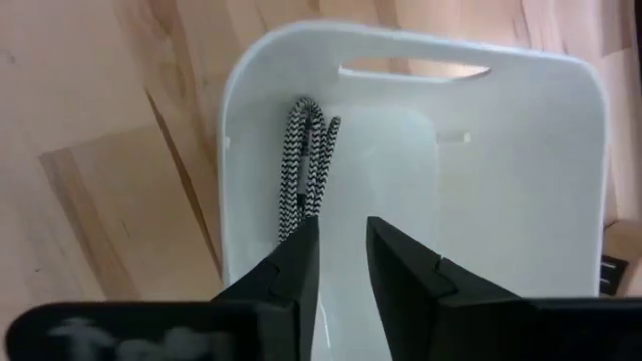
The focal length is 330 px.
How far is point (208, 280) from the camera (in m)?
0.15
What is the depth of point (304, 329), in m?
0.07
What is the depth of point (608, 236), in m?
0.26
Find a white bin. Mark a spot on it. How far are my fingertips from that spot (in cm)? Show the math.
Where the fingertips would meet: pixel (352, 234), depth ≈ 10.9 cm
White bin: pixel (494, 196), depth ≈ 15.9 cm
Forward = object depth - fingertip depth = 15.9 - 10.9 = 5.0 cm
Right of the fingertips ≈ 7.4 cm
Down from the fingertips ≈ -1.0 cm
Straight-line distance = sqrt(forward^2 + right^2 + down^2) = sqrt(5.0^2 + 7.4^2 + (-1.0)^2) = 9.0 cm
